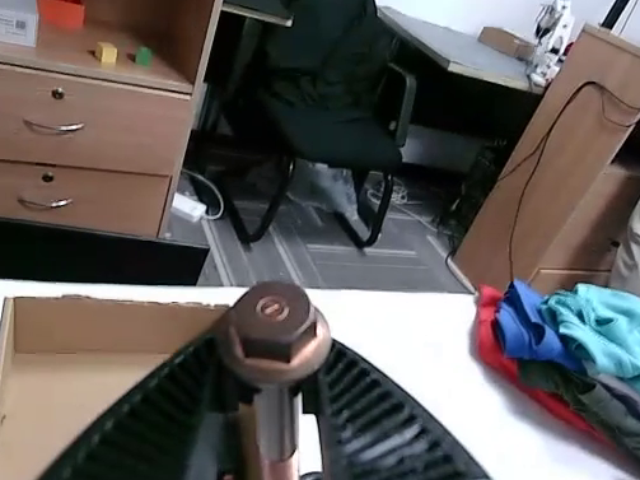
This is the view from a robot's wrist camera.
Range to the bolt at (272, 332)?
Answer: ~11.0cm
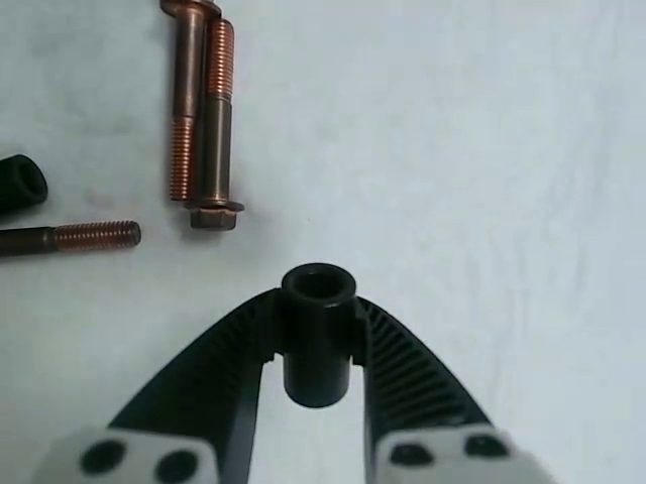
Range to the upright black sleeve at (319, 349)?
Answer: ~12.5cm
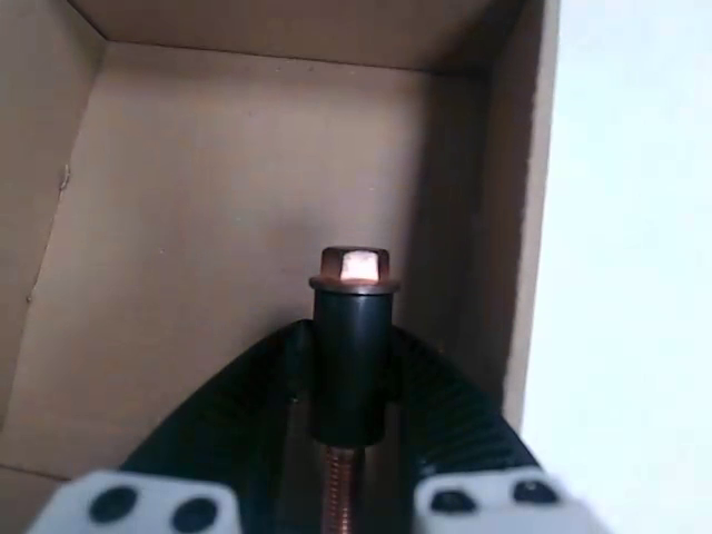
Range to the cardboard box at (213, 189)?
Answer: ~17.0cm
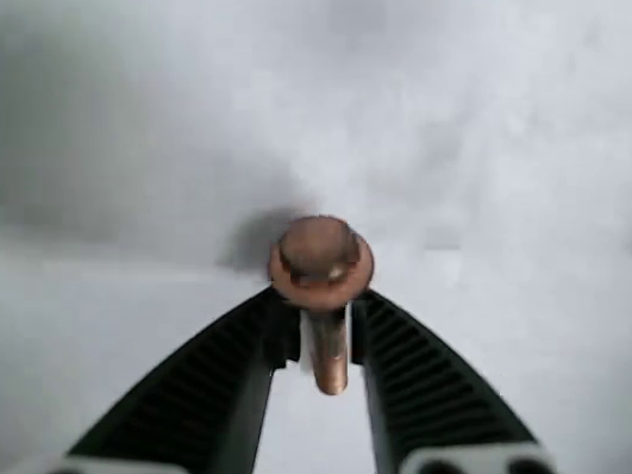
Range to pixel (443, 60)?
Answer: ~9.9cm
